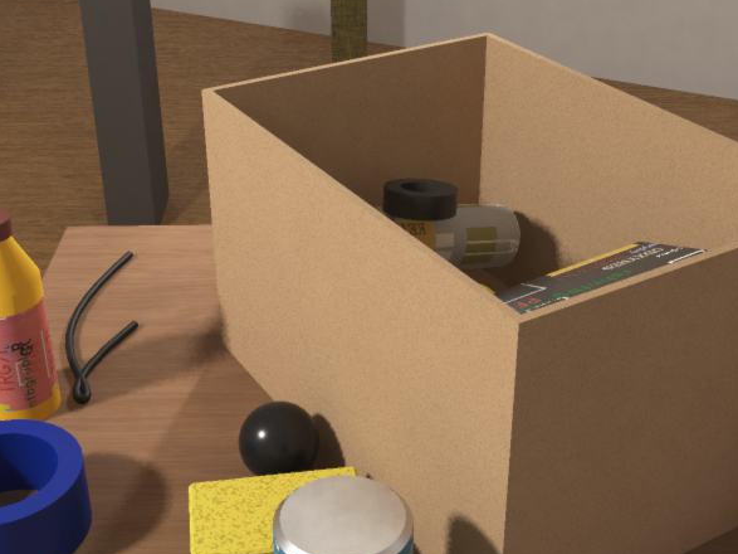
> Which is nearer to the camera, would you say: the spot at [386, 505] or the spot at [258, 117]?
the spot at [386, 505]
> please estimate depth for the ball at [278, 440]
76.1 centimeters
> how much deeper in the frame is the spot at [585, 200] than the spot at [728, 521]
15.0 centimeters
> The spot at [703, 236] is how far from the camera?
79.2 centimeters
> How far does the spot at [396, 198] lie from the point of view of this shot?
86.1 centimeters
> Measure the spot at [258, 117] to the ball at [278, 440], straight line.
25.4 centimeters
